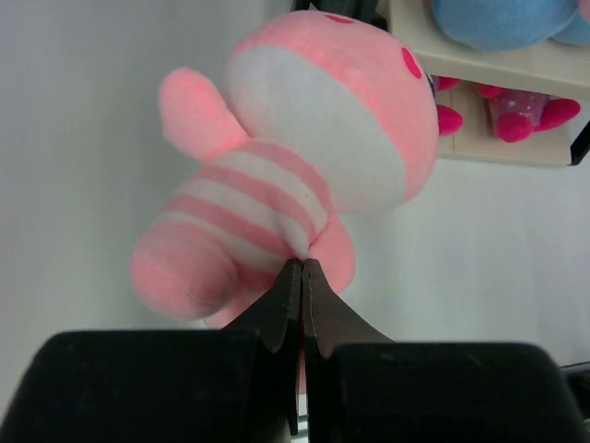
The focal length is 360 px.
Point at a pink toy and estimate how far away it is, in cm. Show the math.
Pixel: (318, 128)
Endpoints: (189, 155), (415, 194)
Size in the image = sqrt((415 - 189)^2 + (194 - 155)^2) = 229 px
Physical size ≈ 10.6 cm
Depth = focal length * physical size / size in the image = 360 * 10.6 / 229 = 16.7 cm
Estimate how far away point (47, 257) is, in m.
0.36
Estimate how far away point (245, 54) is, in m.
0.16
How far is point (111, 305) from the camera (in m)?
0.38
